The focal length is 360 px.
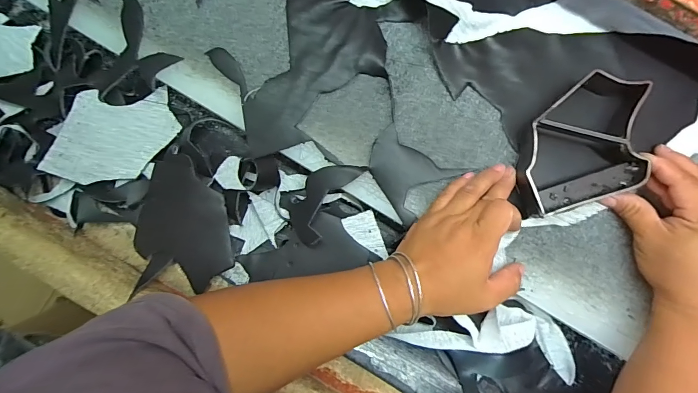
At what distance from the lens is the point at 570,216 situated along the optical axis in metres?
0.350

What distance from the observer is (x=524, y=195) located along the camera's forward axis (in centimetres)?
34.7

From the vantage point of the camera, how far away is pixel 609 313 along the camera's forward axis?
0.348 metres

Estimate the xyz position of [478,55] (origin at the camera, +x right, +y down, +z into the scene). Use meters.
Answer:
(0.129, -0.141, 0.355)

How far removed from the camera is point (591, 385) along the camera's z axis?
37.4 centimetres

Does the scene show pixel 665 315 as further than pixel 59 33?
No

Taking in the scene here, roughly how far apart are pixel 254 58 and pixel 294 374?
29.9 cm

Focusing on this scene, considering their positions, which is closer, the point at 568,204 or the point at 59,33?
the point at 568,204

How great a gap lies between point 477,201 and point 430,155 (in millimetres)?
66

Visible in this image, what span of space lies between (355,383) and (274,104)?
11.83 inches

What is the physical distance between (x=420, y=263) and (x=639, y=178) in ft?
0.718

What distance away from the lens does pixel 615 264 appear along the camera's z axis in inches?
13.81

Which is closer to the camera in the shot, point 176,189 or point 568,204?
point 568,204

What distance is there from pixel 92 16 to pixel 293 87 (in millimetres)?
216

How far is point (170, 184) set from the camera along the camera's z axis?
0.378 m

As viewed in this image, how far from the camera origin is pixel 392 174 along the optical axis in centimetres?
35.8

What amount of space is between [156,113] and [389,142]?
26.1 cm

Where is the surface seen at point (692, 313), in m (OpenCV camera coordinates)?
(0.282, 0.096, 0.292)

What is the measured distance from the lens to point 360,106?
0.361 metres

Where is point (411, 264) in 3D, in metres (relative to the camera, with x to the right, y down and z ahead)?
(0.054, 0.059, 0.310)

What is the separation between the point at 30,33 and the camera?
1.255 feet
